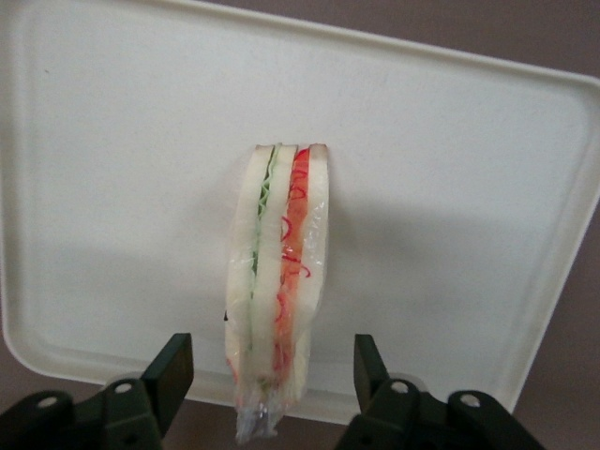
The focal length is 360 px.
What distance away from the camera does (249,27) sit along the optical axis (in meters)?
0.21

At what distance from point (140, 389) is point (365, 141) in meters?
0.18

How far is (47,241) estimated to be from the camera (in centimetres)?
25.3

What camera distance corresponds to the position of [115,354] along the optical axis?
275mm

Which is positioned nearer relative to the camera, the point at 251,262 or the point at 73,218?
the point at 251,262

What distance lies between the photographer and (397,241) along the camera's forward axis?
0.25 m

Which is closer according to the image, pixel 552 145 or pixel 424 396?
pixel 424 396

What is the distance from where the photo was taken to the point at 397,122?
0.744ft

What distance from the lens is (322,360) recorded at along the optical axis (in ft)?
0.89

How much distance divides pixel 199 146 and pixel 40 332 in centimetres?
18.8

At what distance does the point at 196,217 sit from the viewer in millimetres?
246

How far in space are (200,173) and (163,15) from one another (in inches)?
3.73

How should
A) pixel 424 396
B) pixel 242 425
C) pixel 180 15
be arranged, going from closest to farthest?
pixel 424 396
pixel 242 425
pixel 180 15

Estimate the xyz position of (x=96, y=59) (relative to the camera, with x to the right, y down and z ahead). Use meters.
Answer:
(-0.126, -0.104, 0.221)

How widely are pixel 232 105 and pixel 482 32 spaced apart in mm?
155

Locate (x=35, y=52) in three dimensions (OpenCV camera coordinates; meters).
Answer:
(-0.162, -0.108, 0.220)

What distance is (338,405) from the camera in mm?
282
